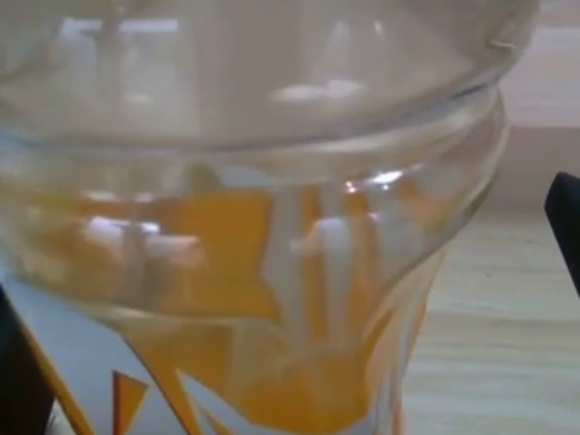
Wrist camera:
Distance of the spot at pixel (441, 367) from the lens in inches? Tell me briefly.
Close to 9.3 inches.
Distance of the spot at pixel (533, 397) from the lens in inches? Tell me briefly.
Close to 8.8 inches.
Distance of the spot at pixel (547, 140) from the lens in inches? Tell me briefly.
Close to 16.1 inches.
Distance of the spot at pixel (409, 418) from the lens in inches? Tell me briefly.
Close to 8.6 inches.
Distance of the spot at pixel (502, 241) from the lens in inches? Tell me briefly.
Close to 12.2 inches.
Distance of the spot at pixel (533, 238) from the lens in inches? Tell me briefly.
Close to 12.2 inches.
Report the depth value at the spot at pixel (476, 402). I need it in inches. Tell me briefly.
Estimated at 8.7 inches.
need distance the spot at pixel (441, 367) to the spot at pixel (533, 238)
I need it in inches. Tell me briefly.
Roughly 4.4 inches in a straight line.
